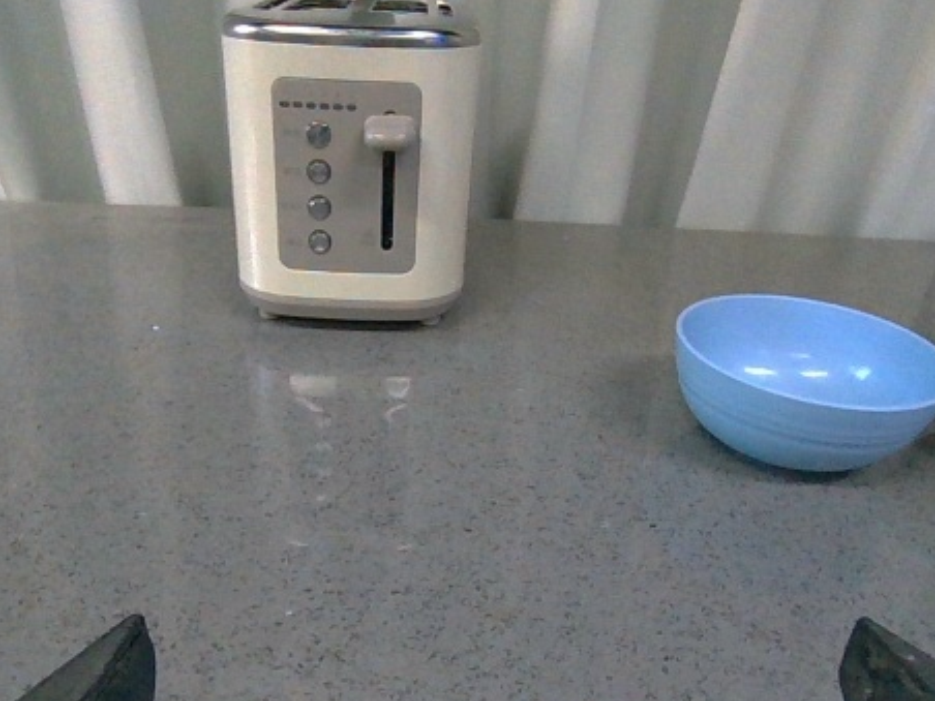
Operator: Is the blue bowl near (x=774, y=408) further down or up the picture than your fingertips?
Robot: up
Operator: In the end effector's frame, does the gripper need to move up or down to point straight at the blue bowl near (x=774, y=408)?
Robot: down
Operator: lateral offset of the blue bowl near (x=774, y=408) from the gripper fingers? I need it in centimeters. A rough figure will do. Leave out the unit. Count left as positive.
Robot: -16
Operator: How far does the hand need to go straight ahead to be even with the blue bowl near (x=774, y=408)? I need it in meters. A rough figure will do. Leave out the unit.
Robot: 0.26
